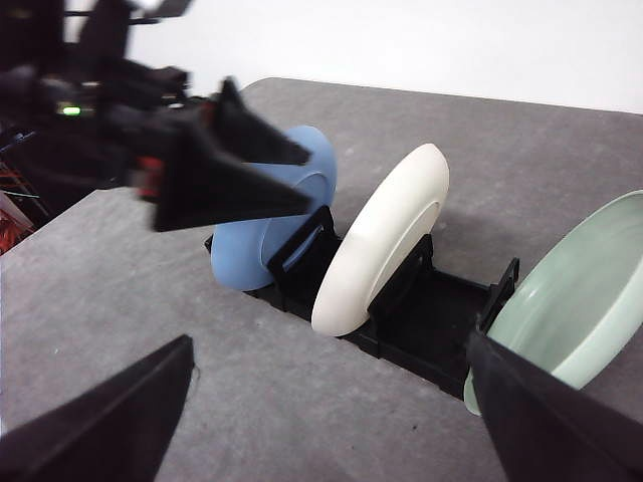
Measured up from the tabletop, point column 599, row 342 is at 15.5cm.
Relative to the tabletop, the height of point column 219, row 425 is 0.0cm.
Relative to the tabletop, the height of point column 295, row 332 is 0.0cm.
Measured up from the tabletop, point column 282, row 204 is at 22.3cm.
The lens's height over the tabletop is 39.1cm.
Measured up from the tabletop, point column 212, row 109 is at 26.9cm.
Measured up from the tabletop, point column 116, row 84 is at 31.2cm.
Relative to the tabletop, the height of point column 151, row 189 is 26.2cm.
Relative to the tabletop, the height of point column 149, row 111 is 29.2cm.
